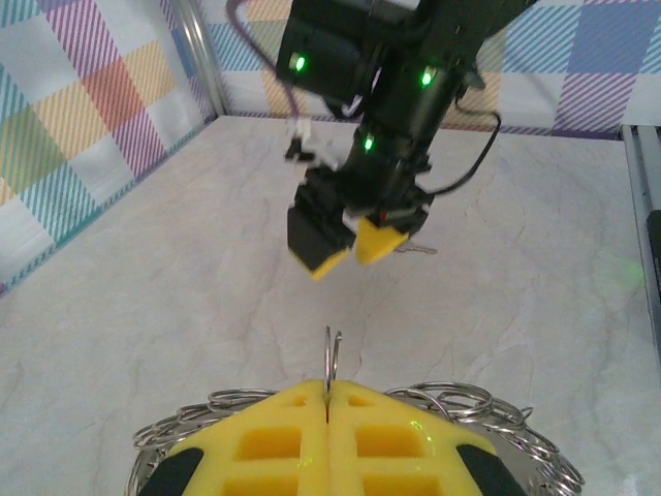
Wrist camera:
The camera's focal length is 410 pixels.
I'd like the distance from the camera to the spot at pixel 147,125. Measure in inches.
Roughly 28.6 in.
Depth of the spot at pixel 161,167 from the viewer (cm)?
Roughly 70.9 cm.
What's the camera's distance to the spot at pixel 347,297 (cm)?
Roughly 43.4 cm.
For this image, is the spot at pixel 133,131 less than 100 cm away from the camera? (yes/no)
Yes.
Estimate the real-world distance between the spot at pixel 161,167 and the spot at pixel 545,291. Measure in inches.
Roughly 24.4 in.
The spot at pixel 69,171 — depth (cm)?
Roughly 60.9 cm.
